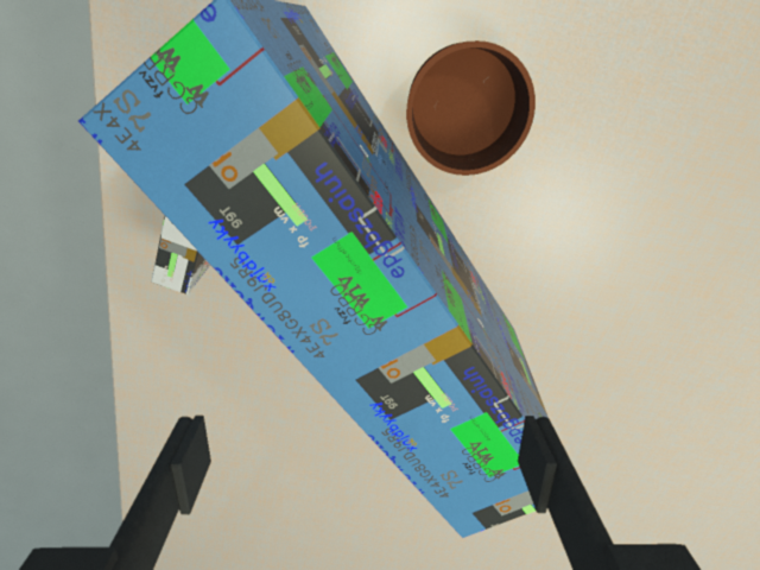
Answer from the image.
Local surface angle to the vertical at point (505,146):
3 degrees
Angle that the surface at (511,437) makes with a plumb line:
90 degrees
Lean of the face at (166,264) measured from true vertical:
90 degrees
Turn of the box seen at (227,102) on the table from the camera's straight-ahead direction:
37 degrees
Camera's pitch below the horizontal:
61 degrees
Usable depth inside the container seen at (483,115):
2.7cm
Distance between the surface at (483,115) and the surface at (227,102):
16.3cm
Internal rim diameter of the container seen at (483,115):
5.7cm
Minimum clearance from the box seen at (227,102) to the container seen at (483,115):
1.1cm
